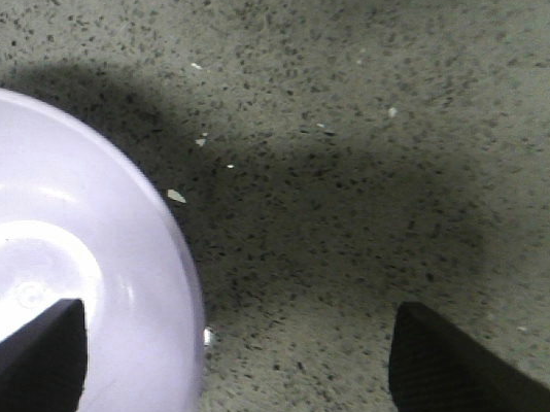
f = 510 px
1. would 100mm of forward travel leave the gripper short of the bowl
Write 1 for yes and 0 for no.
0
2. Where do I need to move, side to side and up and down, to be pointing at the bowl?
Left: 71mm / up: 6mm
